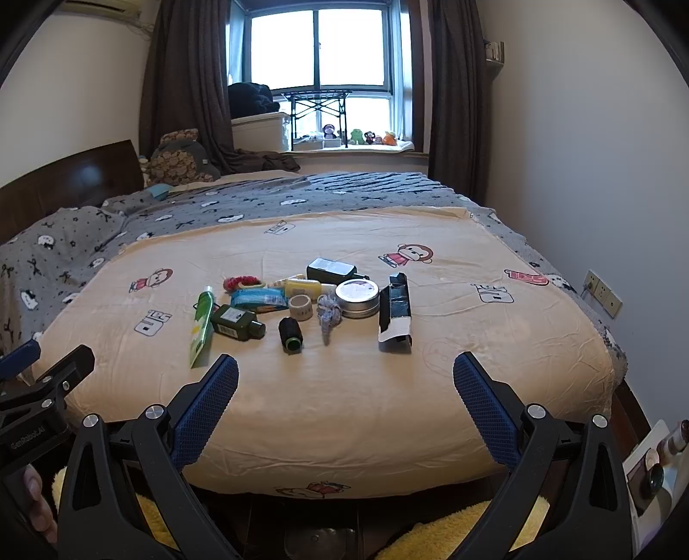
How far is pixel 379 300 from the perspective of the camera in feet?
1.266

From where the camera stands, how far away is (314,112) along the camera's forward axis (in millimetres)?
2117

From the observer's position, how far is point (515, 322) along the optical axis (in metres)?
0.343

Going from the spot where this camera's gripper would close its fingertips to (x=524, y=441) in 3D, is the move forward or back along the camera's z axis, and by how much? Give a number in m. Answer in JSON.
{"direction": "back", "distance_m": 0.073}

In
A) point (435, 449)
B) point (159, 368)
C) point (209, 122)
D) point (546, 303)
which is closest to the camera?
point (435, 449)

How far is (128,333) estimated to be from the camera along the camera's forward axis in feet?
1.134

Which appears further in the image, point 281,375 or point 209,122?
point 209,122

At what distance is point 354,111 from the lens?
2204 mm

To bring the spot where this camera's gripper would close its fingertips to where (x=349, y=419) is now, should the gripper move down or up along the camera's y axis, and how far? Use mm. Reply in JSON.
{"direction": "down", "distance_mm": 110}

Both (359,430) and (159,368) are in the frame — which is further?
(159,368)

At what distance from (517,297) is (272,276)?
0.451m

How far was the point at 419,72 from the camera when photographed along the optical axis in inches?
54.77

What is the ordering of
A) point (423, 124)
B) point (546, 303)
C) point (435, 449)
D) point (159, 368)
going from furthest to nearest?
point (423, 124), point (546, 303), point (159, 368), point (435, 449)

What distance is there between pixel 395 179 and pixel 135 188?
66.62 inches

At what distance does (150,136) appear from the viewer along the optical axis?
4.567 ft

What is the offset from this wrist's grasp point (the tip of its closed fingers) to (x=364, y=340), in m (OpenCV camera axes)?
(0.026, 0.039, 0.215)

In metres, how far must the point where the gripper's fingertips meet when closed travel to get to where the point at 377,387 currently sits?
0.177

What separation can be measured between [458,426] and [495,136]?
6.711 feet

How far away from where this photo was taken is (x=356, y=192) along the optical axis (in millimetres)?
970

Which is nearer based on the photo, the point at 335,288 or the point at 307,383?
the point at 307,383

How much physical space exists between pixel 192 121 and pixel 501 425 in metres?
2.166

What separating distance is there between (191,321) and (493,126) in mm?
2160

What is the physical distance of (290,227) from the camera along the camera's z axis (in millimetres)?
700

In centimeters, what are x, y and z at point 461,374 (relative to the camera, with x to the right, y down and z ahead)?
(5.0, 3.9, 10.1)

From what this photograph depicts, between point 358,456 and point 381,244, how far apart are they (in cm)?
45.7

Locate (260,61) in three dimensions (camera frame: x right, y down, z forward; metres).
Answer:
(-0.806, -2.127, 1.790)

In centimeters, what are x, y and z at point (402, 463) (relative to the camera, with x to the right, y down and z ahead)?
(6.7, 20.7, 24.8)
